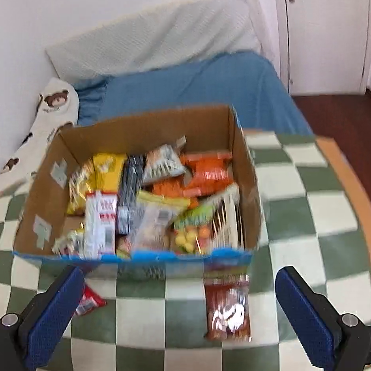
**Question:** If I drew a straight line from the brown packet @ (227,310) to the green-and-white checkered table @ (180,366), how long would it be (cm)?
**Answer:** 10.2

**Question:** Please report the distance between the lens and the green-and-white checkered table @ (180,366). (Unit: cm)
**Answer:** 25.9

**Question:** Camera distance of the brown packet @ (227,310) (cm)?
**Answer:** 29.4

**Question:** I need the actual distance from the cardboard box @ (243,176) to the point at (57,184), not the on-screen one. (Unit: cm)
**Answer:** 32.5

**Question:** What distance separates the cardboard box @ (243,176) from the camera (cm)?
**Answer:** 34.4

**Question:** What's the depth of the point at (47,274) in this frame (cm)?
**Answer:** 35.1

